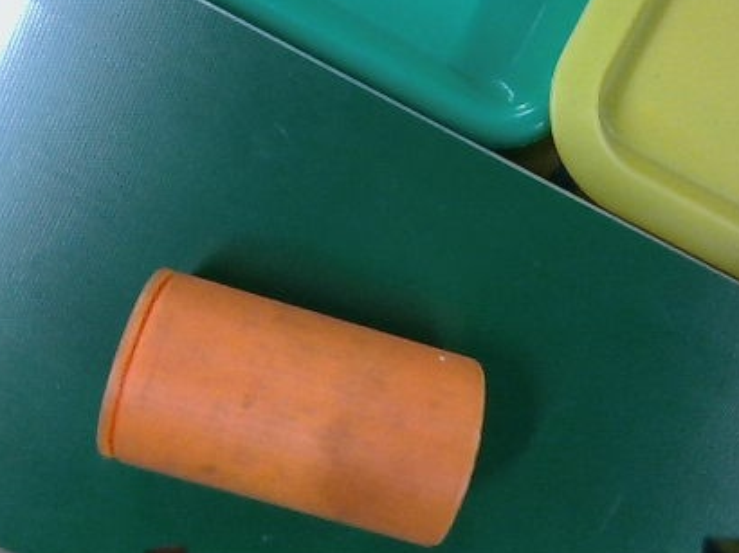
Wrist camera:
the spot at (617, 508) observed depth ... 0.23 meters
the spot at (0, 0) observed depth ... 0.20 meters
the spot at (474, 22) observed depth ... 0.27 meters
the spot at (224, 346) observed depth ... 0.18 meters
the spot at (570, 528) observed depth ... 0.23 meters
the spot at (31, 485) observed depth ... 0.22 meters
